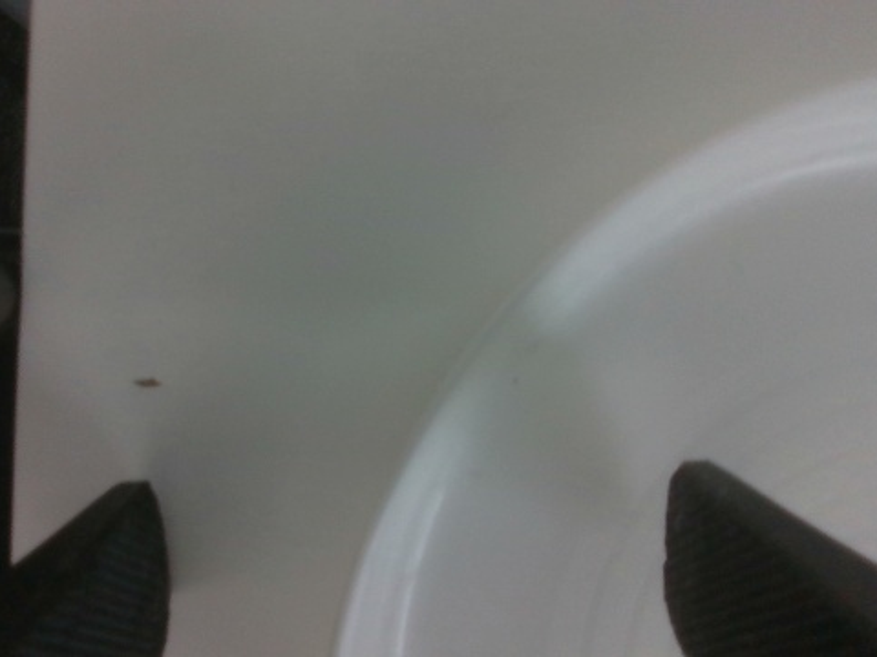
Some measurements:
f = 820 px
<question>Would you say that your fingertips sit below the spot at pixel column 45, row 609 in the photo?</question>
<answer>no</answer>
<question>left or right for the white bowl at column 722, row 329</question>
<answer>right</answer>
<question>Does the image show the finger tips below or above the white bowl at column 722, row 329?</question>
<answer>below</answer>
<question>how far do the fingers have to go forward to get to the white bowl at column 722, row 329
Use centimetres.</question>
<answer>2.6</answer>
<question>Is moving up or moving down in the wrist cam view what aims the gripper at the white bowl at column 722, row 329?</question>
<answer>up</answer>
